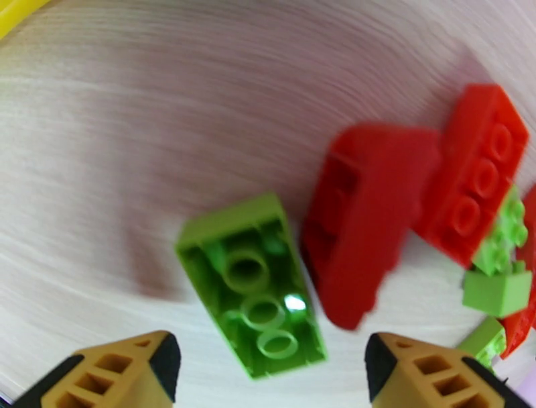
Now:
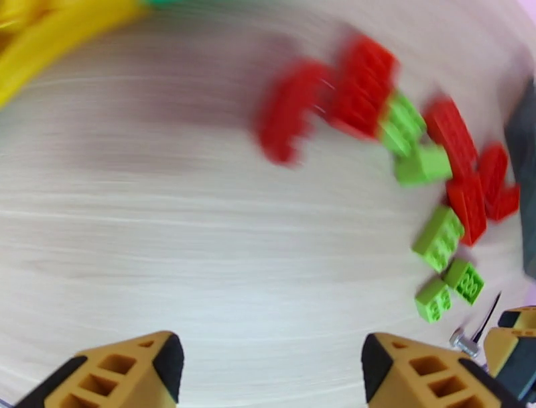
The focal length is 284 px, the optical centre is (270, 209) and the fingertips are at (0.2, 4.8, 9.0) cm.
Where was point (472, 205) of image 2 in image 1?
[524, 321]
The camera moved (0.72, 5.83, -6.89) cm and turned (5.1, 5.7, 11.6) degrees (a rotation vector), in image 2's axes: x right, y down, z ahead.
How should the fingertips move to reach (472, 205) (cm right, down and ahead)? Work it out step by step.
Match in image 1: (524, 321)
Lens distortion: too large to triangulate
Depth ≈ 20.2 cm
Right of the camera ≈ 18.1 cm
Down from the camera ≈ -0.3 cm
Offset = (right, down, depth) - fingertips = (18.1, -0.3, 20.2) - (0.2, 4.8, 9.0) = (17.9, -5.1, 11.2) cm
Between the fingers? no
